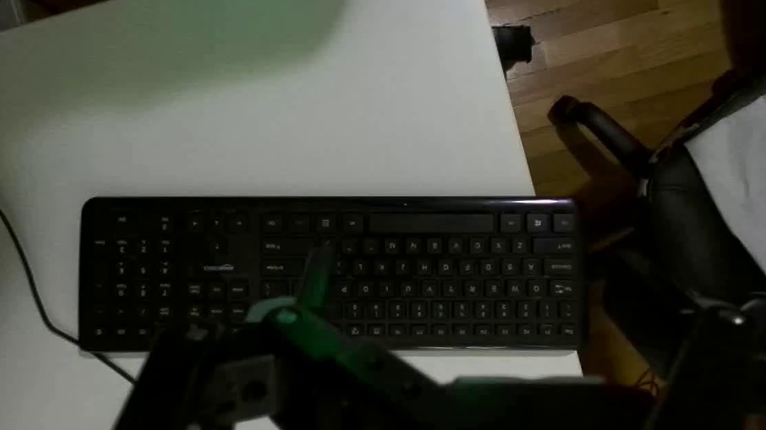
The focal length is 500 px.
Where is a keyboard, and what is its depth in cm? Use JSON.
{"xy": [458, 274], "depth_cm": 44.8}
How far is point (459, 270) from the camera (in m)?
0.447
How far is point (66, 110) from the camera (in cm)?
45.6
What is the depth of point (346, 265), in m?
0.449
